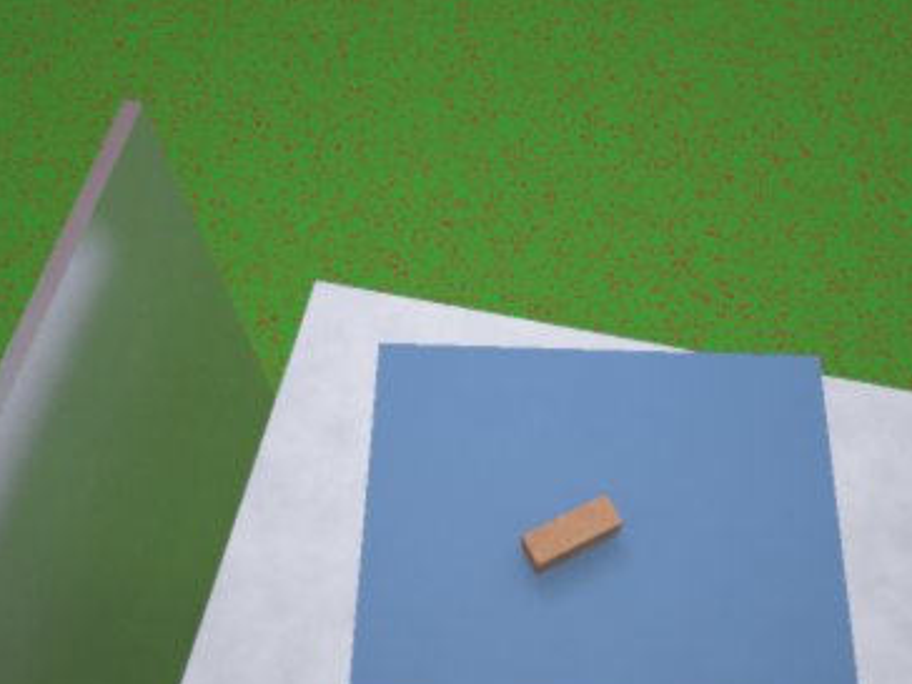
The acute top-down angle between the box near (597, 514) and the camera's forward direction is 67°.
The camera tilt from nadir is 29°.
